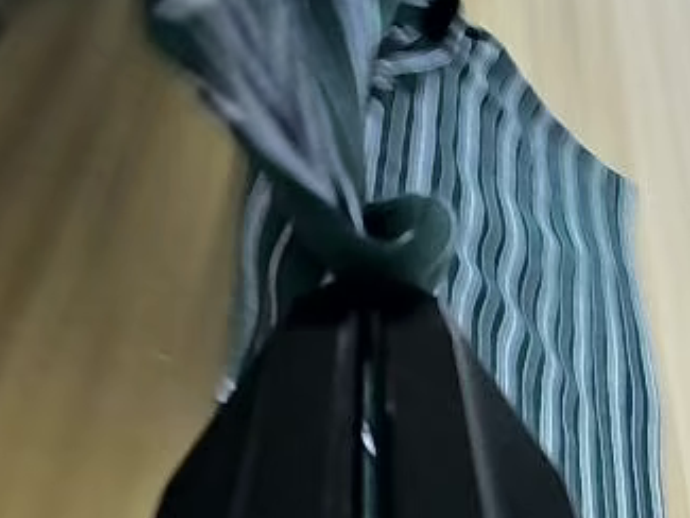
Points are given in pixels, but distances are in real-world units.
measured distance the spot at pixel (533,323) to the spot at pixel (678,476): 13.9 cm.
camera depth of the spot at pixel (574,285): 32.6 cm.
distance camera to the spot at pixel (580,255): 34.1 cm.
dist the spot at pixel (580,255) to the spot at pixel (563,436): 9.7 cm.
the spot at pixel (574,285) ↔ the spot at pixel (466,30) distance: 14.0 cm.
